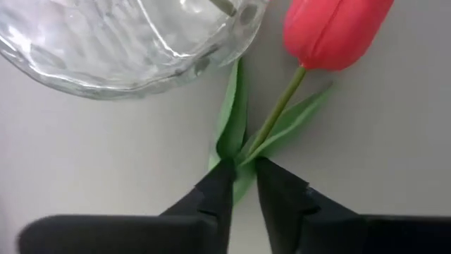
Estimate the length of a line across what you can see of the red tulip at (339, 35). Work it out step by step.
Real size ≈ 3.4 cm
Edges: (283, 35), (375, 35)
Apparent size = 375 - 283 = 92 px
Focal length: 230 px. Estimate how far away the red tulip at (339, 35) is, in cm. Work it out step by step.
Depth = focal length · real size / apparent size = 230 · 3.4 / 92 = 8.5 cm
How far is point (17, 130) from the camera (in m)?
0.137
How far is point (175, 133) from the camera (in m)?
0.121
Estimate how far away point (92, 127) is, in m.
0.128
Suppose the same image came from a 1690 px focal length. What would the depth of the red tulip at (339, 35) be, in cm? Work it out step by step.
Depth = focal length · real size / apparent size = 1690 · 3.4 / 92 = 62.5 cm
